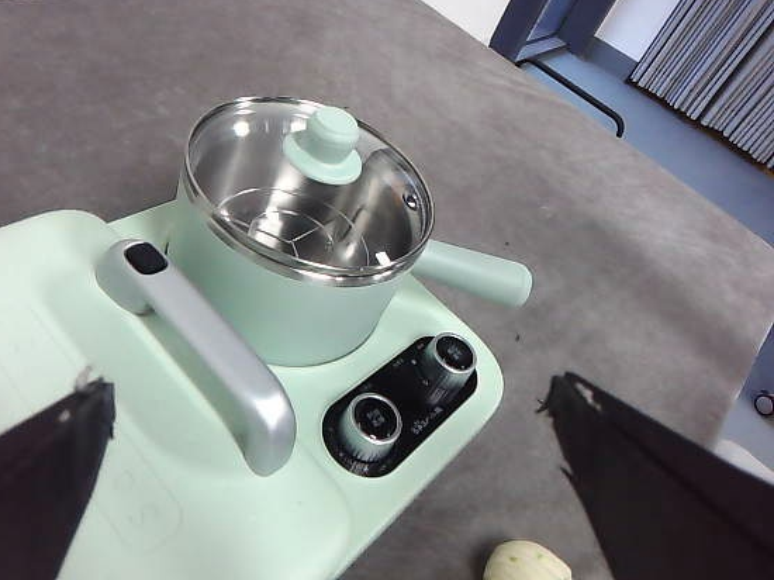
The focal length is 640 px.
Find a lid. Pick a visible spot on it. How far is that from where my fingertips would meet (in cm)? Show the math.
Where the fingertips would meet: at (339, 396), depth ≈ 12.3 cm
Lid: at (346, 217), depth ≈ 38.7 cm
Ahead = object depth - fingertip depth = 38.7 - 12.3 = 26.4 cm
Right of the fingertips ≈ 0.7 cm
Down from the fingertips ≈ -4.5 cm
Distance = sqrt(ahead^2 + right^2 + down^2) = sqrt(26.4^2 + 0.7^2 + (-4.5)^2) = 26.8 cm
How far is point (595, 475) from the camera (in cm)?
10.4
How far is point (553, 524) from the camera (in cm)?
44.3
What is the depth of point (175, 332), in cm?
31.1
